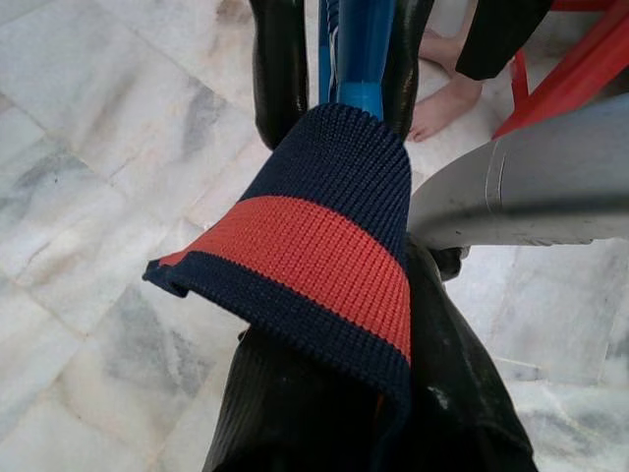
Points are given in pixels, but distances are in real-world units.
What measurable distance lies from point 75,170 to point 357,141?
1.004 metres

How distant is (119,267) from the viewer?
835 mm

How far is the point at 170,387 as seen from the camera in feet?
2.547

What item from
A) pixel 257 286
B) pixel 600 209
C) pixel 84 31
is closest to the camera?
pixel 257 286

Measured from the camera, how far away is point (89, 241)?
84.9cm

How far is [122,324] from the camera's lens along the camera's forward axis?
80.5cm

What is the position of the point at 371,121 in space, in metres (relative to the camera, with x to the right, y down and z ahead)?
(0.009, -0.020, 0.069)

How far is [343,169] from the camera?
63mm

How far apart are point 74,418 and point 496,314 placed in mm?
885

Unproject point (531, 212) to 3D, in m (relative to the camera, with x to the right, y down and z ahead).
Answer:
(0.145, -0.017, 0.271)

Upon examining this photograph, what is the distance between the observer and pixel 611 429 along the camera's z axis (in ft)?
2.678

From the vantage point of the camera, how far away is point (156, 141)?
91.4cm

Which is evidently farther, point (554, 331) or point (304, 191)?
point (554, 331)

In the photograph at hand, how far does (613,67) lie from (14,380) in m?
1.268

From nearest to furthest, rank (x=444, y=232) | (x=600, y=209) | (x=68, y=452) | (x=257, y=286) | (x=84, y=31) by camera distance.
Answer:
(x=257, y=286) < (x=600, y=209) < (x=444, y=232) < (x=68, y=452) < (x=84, y=31)

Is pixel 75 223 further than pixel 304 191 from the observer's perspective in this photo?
Yes

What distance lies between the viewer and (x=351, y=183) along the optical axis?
6.2 cm

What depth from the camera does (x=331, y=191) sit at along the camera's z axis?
6.1 centimetres

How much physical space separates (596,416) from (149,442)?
90.0 cm

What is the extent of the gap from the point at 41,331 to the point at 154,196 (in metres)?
0.353

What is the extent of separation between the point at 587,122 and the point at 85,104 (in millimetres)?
1028

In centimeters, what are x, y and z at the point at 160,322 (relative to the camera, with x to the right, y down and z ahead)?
(-32.0, 17.3, 80.7)

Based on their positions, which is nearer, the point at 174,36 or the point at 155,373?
the point at 155,373
